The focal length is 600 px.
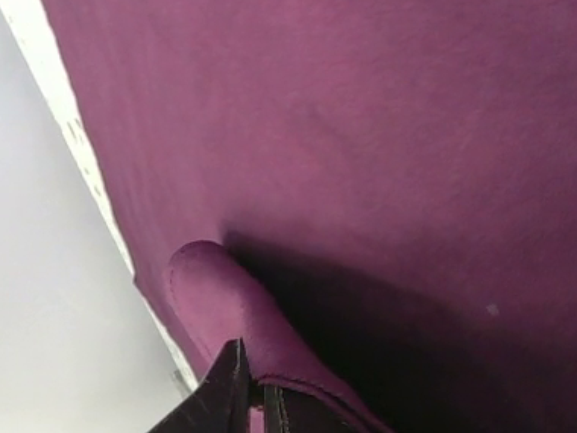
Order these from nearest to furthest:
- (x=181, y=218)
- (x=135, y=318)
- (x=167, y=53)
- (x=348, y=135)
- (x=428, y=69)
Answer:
(x=428, y=69) → (x=348, y=135) → (x=167, y=53) → (x=181, y=218) → (x=135, y=318)

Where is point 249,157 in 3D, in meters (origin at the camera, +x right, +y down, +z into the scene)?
(-0.011, -0.016, 0.168)

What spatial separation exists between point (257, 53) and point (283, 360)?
0.066m

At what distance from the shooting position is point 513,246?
0.295ft

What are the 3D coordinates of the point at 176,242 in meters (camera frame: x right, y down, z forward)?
(-0.060, 0.014, 0.320)

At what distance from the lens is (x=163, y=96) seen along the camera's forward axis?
0.699 feet

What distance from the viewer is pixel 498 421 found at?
0.115 metres

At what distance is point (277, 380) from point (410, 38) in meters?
0.060

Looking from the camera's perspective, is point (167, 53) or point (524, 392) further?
point (167, 53)

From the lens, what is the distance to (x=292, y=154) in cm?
14.2

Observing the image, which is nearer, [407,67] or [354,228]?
[407,67]

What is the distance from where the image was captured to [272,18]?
12.1 cm

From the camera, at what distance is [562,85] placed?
0.228ft

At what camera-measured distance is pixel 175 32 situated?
0.562ft

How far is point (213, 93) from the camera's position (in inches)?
6.63

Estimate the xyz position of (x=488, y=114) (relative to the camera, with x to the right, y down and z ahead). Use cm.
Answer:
(2.6, -1.3, 8.2)

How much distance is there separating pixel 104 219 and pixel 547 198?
629 millimetres

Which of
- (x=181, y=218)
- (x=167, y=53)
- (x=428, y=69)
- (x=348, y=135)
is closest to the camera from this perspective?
(x=428, y=69)

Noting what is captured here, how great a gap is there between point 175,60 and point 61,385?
64.1cm

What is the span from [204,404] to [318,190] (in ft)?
0.204

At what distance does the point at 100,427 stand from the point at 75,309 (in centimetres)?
19.5

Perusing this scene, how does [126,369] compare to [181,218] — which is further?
[126,369]

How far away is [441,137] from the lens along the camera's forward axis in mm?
93
